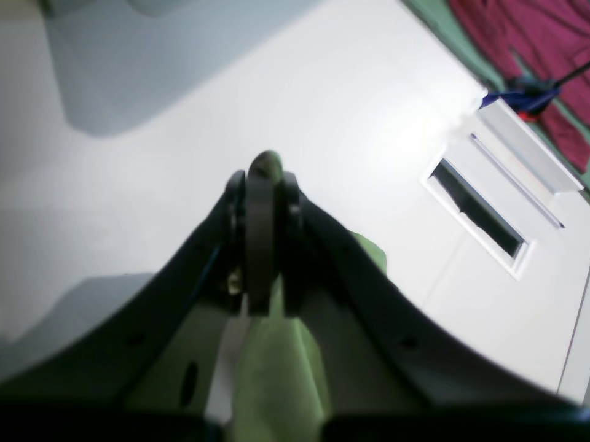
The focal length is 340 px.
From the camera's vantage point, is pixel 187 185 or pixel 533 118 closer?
pixel 187 185

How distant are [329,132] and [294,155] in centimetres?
7.0

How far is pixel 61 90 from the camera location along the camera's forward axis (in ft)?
1.19

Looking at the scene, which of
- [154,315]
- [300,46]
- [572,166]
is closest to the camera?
[154,315]

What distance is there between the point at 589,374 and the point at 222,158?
68.2 centimetres

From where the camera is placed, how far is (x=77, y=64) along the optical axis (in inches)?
14.75

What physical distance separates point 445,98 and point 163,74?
0.47 meters

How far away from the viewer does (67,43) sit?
14.76 inches

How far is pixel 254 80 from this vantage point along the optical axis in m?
0.46

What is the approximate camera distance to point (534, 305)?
577 mm

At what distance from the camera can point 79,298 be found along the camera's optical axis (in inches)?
12.96

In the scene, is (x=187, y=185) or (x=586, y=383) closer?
(x=187, y=185)

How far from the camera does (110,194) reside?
360 mm

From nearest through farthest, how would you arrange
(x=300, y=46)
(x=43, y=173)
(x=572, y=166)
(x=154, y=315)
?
(x=154, y=315) → (x=43, y=173) → (x=300, y=46) → (x=572, y=166)

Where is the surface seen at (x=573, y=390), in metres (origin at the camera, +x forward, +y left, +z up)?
(0.558, -0.437, -0.268)

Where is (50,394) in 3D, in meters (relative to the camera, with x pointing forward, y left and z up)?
(0.043, 0.033, -0.024)

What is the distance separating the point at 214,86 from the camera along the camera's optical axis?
1.432 feet

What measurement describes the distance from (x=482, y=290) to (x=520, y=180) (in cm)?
23.0

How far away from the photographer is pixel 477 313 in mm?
528

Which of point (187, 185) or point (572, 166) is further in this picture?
point (572, 166)

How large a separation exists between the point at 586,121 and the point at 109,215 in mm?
917

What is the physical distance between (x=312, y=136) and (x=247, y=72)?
125mm

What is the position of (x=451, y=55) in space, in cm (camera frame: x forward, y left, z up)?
(63.5, -28.3, 30.2)
